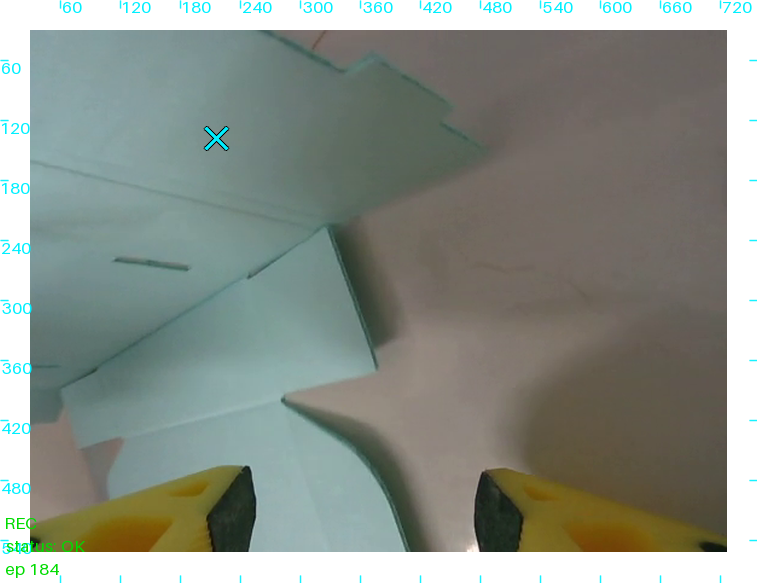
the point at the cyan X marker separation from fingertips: 0.069m
